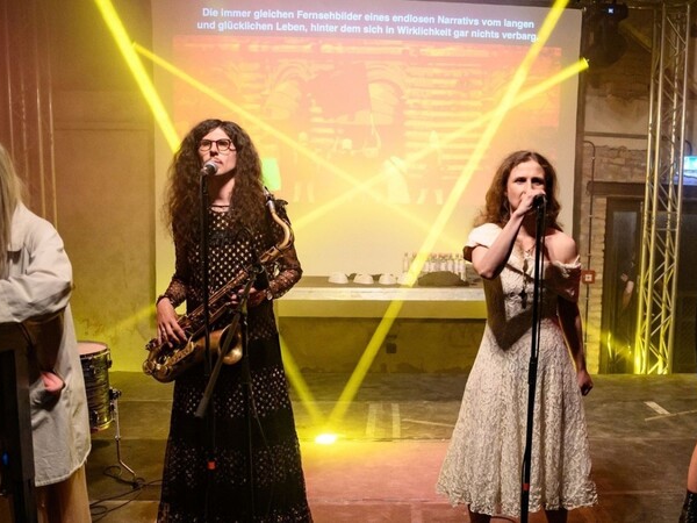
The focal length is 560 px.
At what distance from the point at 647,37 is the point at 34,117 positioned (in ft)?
19.7

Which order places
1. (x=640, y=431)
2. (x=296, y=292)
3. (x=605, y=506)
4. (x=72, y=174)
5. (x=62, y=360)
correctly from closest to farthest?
(x=62, y=360) → (x=605, y=506) → (x=640, y=431) → (x=296, y=292) → (x=72, y=174)

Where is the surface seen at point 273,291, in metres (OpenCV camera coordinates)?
(-0.28, 0.11, 2.17)

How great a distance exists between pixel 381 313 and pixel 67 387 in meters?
3.93

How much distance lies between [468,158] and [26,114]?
13.6ft

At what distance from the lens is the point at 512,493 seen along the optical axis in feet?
6.61

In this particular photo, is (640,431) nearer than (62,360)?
No

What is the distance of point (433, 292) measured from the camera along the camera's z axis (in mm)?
4930

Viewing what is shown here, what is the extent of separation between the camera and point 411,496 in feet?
10.3

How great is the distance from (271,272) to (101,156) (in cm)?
426

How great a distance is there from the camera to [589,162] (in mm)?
5766

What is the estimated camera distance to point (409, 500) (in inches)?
123

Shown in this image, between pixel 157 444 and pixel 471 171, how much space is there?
3623 millimetres

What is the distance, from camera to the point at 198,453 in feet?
7.15

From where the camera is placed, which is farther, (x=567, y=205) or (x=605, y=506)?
(x=567, y=205)

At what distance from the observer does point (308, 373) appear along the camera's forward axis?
5880 millimetres

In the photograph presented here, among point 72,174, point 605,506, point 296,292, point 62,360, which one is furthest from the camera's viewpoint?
point 72,174

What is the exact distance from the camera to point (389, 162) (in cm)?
544

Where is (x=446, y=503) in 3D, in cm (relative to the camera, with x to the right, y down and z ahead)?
(54, 134, 307)

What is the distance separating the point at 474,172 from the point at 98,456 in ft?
13.0

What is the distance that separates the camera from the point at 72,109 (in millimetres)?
5735

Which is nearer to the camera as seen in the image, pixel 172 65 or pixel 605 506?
pixel 605 506

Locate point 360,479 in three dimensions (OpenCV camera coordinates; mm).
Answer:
(77, 1314, 3395)
